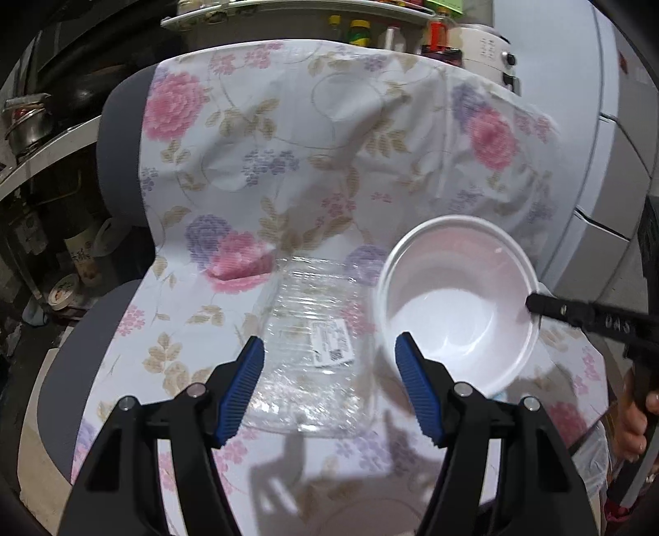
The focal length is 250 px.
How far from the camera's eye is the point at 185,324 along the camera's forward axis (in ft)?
0.92

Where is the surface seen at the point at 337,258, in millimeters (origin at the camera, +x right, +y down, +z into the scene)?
(14, -30, 386)

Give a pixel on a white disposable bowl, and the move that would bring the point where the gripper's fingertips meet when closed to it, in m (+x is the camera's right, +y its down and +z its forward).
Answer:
[457, 305], offset (0.118, -0.010, 0.079)

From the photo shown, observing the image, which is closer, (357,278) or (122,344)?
(122,344)

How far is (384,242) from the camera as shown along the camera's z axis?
0.39 meters

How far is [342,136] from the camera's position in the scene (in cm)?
28.3

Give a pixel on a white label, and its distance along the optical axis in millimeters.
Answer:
(312, 351), 255 millimeters

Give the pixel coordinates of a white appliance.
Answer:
(618,144)

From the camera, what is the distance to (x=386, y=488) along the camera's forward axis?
14.7 cm

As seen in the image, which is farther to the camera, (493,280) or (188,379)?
(188,379)

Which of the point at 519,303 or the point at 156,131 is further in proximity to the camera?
the point at 156,131

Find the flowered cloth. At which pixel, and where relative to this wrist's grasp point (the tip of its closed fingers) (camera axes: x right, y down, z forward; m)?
(288, 156), offset (-0.050, -0.186, 0.158)

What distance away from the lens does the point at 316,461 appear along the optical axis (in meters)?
0.16

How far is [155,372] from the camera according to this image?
0.22m

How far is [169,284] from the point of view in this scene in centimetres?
32.8

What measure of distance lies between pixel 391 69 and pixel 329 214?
0.24 m

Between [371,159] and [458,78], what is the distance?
0.22 metres

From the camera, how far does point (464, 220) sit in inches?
7.19

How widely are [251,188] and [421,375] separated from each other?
302mm

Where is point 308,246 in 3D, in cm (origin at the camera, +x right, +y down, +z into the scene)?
(-2.9, -4.7, 37.0)

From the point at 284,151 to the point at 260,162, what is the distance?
34 mm
